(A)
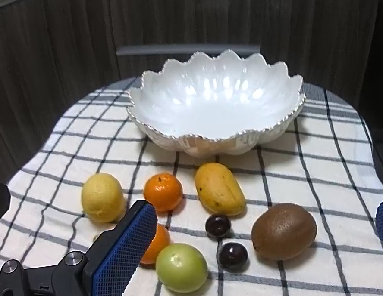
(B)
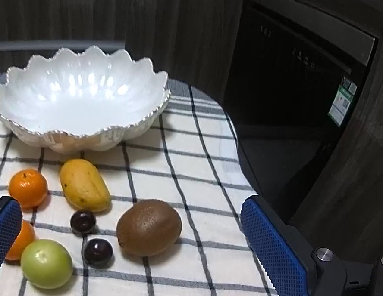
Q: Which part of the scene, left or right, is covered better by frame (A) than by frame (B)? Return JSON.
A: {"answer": "left"}
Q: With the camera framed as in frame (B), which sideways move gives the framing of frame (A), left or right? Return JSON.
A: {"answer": "left"}
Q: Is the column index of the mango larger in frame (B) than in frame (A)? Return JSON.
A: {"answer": "no"}
